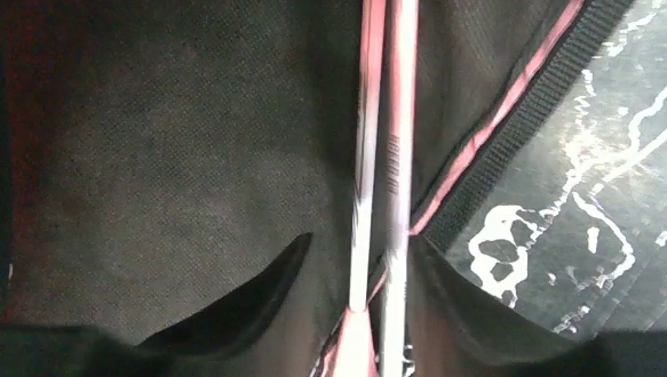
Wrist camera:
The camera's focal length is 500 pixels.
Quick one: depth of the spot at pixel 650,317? 0.192 m
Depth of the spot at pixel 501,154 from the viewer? 0.178 m
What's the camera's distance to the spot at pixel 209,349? 0.069 m
